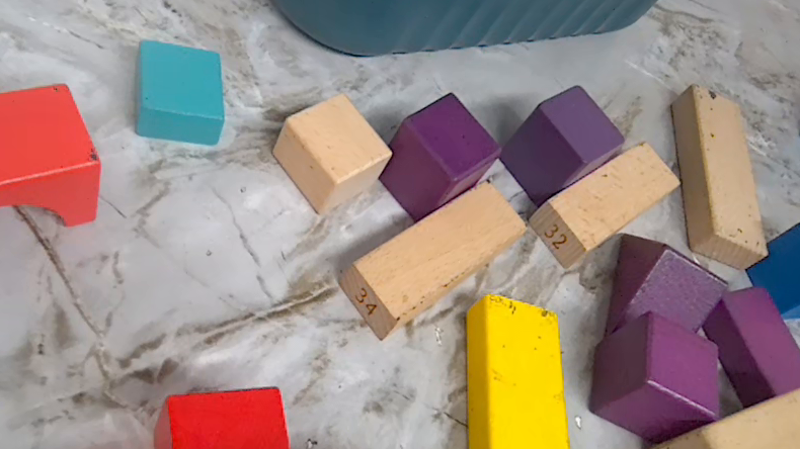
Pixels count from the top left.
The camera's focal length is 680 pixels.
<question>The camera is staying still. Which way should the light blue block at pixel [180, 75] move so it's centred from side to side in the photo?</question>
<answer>right</answer>
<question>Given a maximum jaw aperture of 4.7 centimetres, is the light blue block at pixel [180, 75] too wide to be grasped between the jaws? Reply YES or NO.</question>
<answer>NO</answer>
